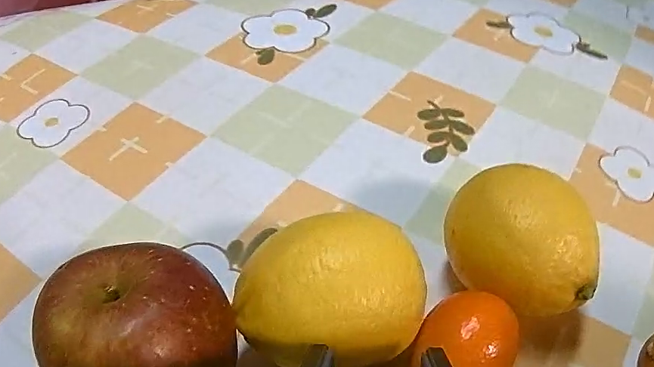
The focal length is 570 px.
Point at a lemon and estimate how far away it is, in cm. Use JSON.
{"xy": [521, 235], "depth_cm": 19.2}
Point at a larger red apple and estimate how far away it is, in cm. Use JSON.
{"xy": [126, 317], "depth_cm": 14.7}
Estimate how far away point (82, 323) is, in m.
0.144
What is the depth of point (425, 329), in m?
0.189
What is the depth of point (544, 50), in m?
0.363
